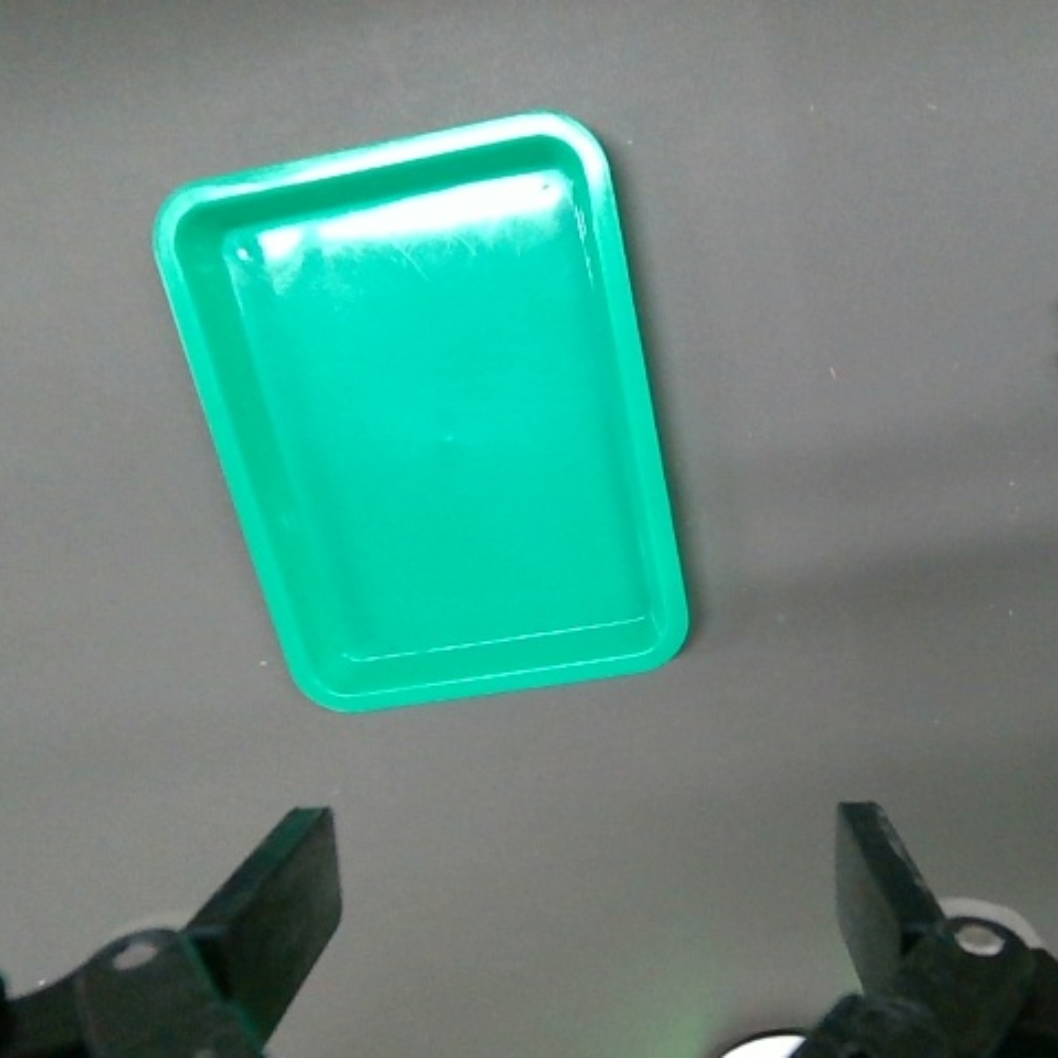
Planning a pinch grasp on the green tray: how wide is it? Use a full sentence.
The true width of the green tray is 10.4 inches.
